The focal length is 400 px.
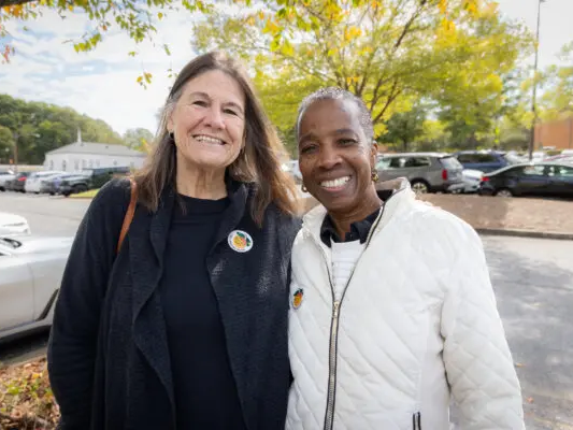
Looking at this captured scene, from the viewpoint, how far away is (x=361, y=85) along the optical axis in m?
12.0

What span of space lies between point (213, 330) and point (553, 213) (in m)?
12.7

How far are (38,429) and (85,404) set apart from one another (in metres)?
1.14

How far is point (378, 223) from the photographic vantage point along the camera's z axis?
1.61 m

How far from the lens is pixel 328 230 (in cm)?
178

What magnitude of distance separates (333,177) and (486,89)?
1271 centimetres

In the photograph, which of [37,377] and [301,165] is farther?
[37,377]

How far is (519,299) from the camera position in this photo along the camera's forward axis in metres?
5.79

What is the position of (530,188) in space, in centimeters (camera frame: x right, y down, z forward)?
(857, -93, 1435)

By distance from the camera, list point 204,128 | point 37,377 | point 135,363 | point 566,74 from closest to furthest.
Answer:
1. point 135,363
2. point 204,128
3. point 37,377
4. point 566,74

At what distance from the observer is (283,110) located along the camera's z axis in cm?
1298

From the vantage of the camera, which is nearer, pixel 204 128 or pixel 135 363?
pixel 135 363

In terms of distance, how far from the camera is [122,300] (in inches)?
61.6

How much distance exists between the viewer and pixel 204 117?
6.08ft

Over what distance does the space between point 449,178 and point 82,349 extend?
51.8ft

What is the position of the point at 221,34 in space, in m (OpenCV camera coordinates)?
(-1.79, -5.00, 11.22)

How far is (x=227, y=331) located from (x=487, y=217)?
38.5ft

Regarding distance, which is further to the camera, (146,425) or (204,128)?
(204,128)

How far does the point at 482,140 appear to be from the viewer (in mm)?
40728

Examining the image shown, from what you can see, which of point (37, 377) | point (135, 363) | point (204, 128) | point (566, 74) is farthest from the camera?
point (566, 74)

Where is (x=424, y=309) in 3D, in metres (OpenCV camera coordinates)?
(0.48, 0.33, 1.42)

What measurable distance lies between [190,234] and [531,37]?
12.8 meters

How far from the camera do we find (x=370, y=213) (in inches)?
70.3
